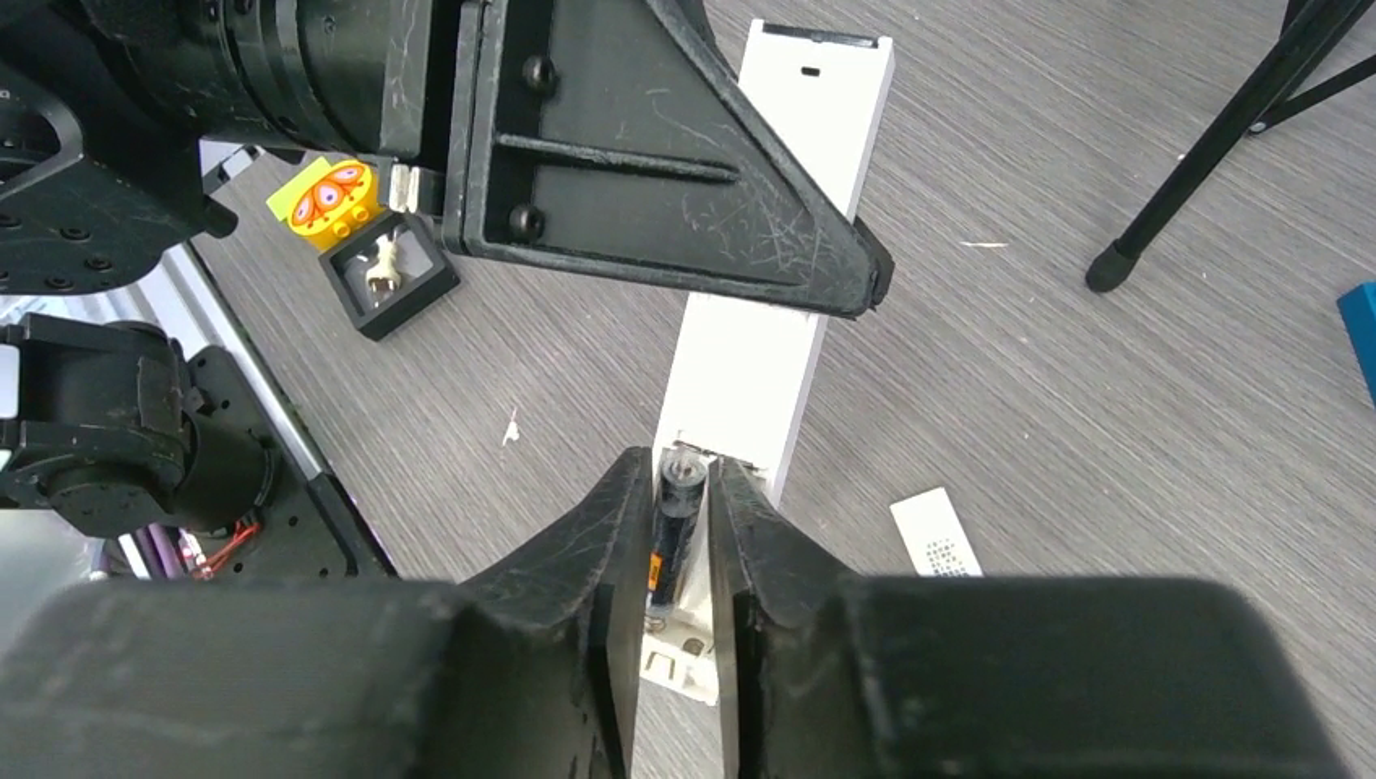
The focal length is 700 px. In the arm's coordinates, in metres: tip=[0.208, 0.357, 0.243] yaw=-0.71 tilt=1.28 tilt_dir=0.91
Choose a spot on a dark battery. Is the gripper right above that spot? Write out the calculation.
Dark battery: at (674, 528)
Spot straight below the gripper: (678, 473)
Error right in the image ≈ -0.002 m
Error up in the image ≈ -0.011 m
Image right, in the arm's axes = (cos(yaw), sin(yaw)) = (cos(-0.71), sin(-0.71)) = (0.758, -0.652)
Image up, in the arm's axes = (-sin(yaw), cos(yaw)) = (0.652, 0.758)
Move = error right · image right + error up · image up = -0.002 · (0.758, -0.652) + (-0.011) · (0.652, 0.758) = (-0.009, -0.007) m
New position = tip + move = (0.208, 0.357) + (-0.009, -0.007) = (0.199, 0.350) m
Length of the move = √((-0.009)² + (-0.007)²) = 0.011 m
Lined up (within 0.02 m)? 0.011 < 0.02, so yes
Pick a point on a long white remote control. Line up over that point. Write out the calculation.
Long white remote control: at (763, 340)
Spot straight below the gripper: (678, 473)
Error right in the image ≈ 0.019 m
Error up in the image ≈ 0.027 m
Image right, in the arm's axes = (cos(yaw), sin(yaw)) = (cos(-0.71), sin(-0.71)) = (0.758, -0.652)
Image up, in the arm's axes = (-sin(yaw), cos(yaw)) = (0.652, 0.758)
Move = error right · image right + error up · image up = 0.019 · (0.758, -0.652) + 0.027 · (0.652, 0.758) = (0.032, 0.008) m
New position = tip + move = (0.208, 0.357) + (0.032, 0.008) = (0.240, 0.365) m
Length of the move = √(0.032² + 0.008²) = 0.033 m
Already lined up (within 0.02 m)? 0.033 ≥ 0.02, so no
